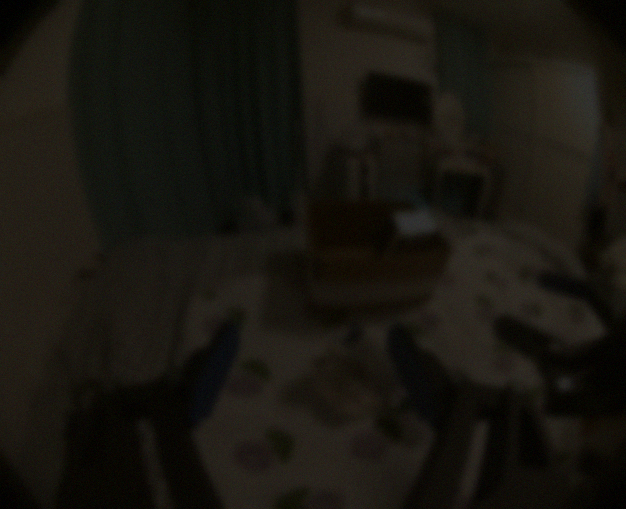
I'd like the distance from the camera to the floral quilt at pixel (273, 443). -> 21.2 centimeters
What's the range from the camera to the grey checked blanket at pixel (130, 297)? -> 33.8 centimeters
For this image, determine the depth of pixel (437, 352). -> 30.7 centimeters
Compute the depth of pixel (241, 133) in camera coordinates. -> 183.5 centimeters
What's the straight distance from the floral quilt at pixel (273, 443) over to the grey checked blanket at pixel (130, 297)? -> 33.6 centimeters
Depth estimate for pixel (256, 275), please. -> 42.4 centimeters
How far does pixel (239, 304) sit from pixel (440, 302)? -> 34.4 centimeters
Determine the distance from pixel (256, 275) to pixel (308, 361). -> 18.5 centimeters
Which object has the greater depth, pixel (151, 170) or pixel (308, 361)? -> pixel (151, 170)
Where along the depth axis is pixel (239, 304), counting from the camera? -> 37.0 centimeters
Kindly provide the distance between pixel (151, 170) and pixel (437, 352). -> 131.1 centimeters
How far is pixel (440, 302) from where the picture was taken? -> 38.1 centimeters
